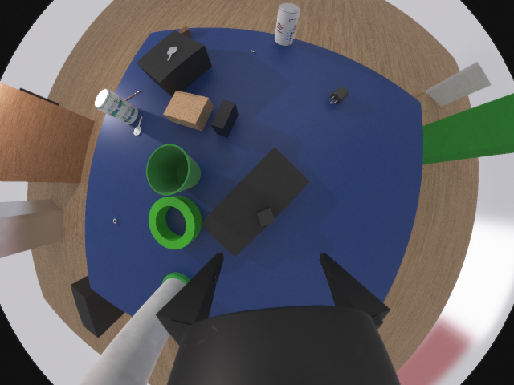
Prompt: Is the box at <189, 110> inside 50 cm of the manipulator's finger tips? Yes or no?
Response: yes

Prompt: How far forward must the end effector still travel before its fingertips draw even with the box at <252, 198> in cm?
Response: 22.8 cm

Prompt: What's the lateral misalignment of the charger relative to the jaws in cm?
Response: right: 18.1 cm

